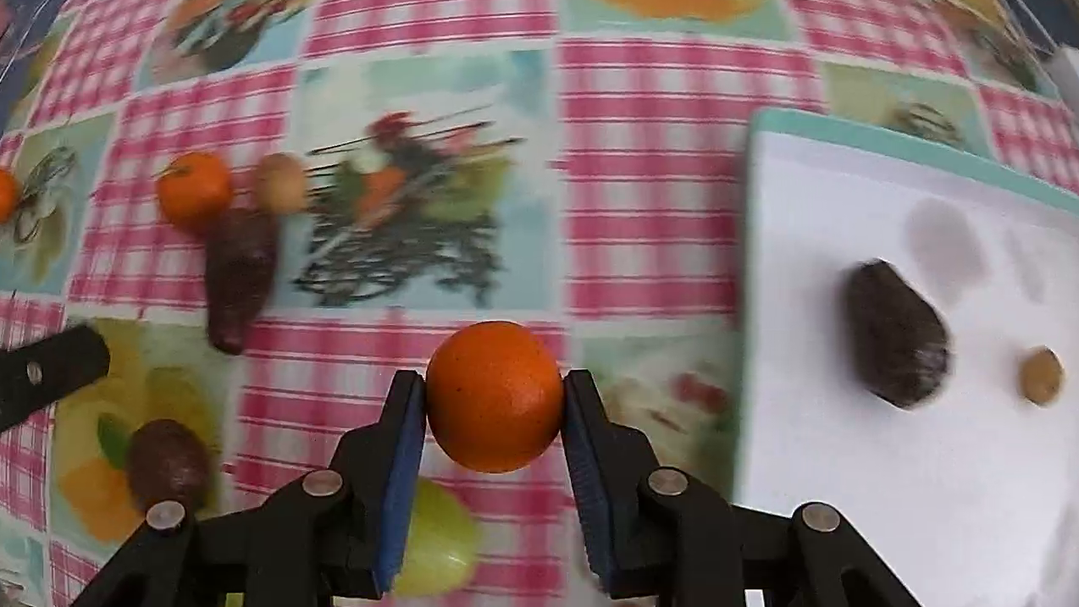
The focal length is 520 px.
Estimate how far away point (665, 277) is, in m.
0.180
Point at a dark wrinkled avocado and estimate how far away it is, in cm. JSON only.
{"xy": [901, 341], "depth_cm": 13.1}
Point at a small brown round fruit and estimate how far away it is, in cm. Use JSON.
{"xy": [279, 177], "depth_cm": 19.0}
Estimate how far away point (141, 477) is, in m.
0.146
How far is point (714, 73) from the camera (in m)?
0.204
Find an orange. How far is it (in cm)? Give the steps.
Pixel: (496, 390)
Edges: (426, 397), (562, 397)
Span in the image = 562 - 426 = 136 px
Real span ~ 3.0 cm
Distance = focal length * real span / span in the image = 520 * 3.0 / 136 = 11.5 cm
